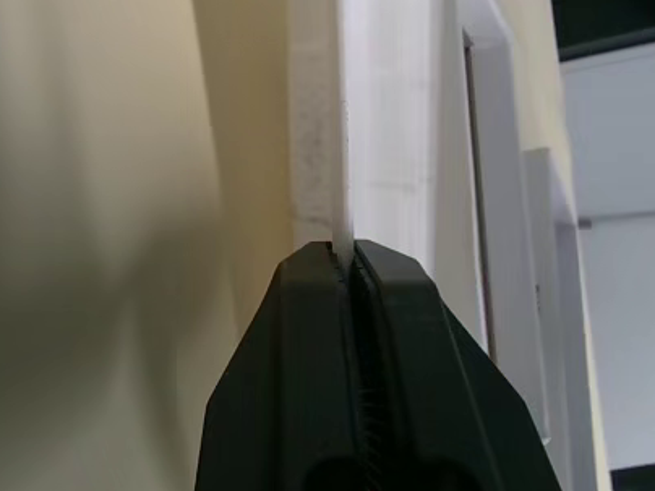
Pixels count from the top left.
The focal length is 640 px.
depth of point 141,269	105 millimetres
Euclidean distance point 135,355 to point 344,141	48 millimetres
point 62,34 z distance from camera	94 millimetres
measured depth of point 135,355	102 millimetres
point 111,156 range from camera	100 millimetres
point 344,141 camera distance	97 millimetres
